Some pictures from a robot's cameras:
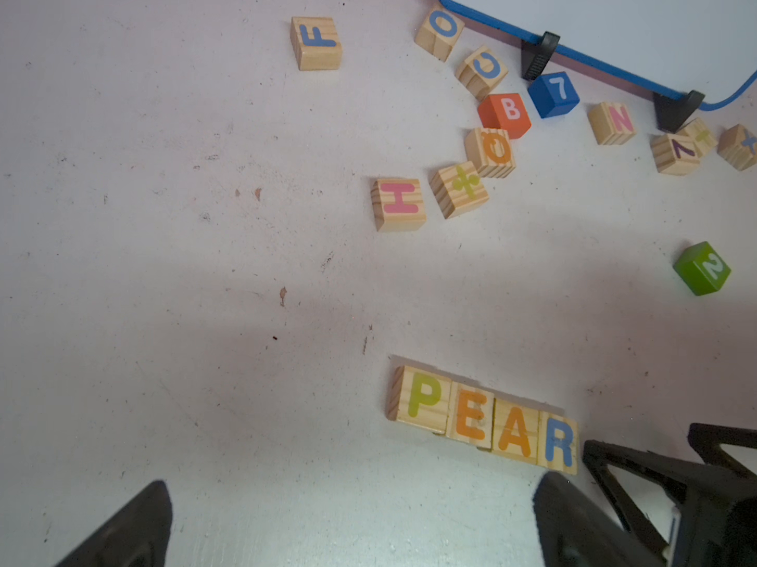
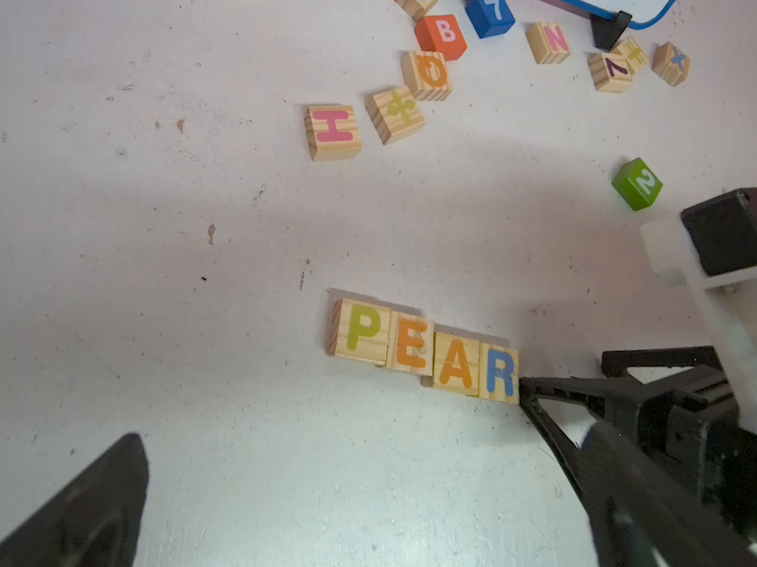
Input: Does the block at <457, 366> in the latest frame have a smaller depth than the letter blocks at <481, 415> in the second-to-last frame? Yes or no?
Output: No.
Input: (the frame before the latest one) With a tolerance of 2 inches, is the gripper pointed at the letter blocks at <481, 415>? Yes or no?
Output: No.
